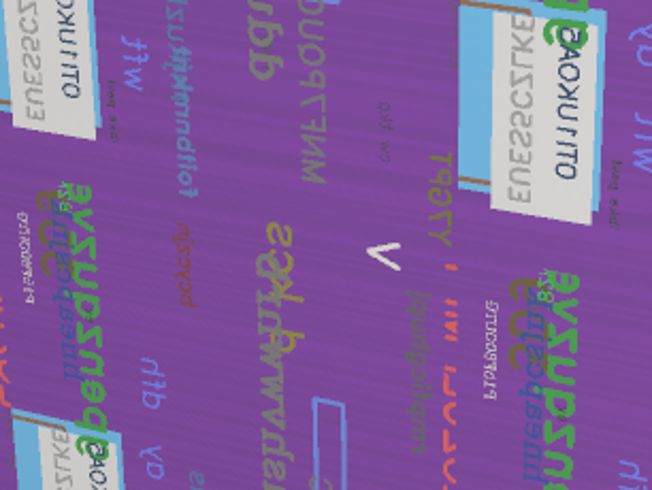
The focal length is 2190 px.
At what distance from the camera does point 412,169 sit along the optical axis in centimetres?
27.6

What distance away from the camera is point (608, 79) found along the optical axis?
0.851 ft

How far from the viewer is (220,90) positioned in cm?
28.6

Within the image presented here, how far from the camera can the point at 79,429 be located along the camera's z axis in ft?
1.04

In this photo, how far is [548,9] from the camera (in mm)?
260
